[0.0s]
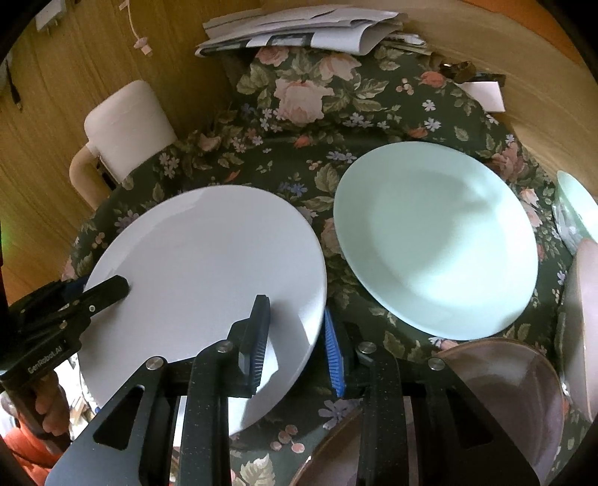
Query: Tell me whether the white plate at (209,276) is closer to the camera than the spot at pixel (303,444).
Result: No
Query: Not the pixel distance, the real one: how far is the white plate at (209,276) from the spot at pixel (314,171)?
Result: 0.131 m or so.
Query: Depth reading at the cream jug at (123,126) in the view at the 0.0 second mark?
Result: It's roughly 0.143 m from the lens.
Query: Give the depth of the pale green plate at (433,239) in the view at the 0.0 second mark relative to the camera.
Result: 0.152 m from the camera.
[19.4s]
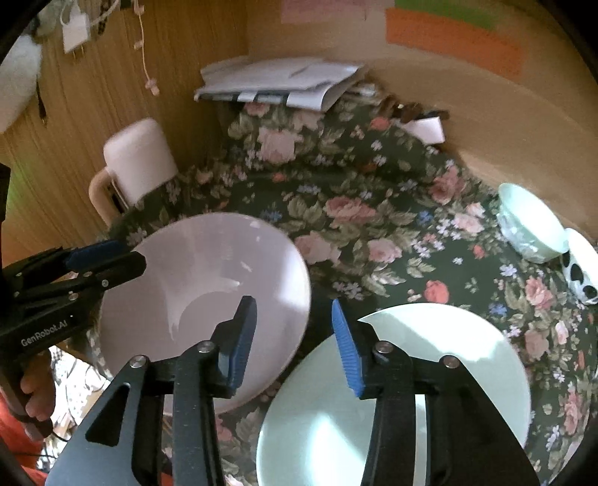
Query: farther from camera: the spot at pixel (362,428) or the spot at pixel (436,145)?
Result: It's the spot at pixel (436,145).
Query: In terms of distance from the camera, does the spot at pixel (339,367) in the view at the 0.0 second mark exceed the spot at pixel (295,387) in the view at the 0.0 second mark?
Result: No
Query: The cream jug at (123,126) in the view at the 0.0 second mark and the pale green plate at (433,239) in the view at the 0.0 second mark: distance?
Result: About 0.273 m.
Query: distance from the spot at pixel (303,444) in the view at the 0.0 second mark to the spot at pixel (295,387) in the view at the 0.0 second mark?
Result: Around 0.035 m, point to point.
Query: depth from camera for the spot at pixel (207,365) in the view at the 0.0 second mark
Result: Roughly 0.066 m from the viewpoint.
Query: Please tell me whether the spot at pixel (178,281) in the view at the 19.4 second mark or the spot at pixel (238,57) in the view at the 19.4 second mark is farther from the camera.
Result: It's the spot at pixel (238,57) in the view at the 19.4 second mark.
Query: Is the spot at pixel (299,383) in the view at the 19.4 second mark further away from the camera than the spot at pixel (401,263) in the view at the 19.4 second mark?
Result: No
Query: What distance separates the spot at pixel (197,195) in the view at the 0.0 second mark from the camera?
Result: Maybe 0.184 m.
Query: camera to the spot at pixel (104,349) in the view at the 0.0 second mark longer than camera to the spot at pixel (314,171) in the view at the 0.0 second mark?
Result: No
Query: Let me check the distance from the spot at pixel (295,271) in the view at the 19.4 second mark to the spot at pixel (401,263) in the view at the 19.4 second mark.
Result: My estimate is 0.119 m.
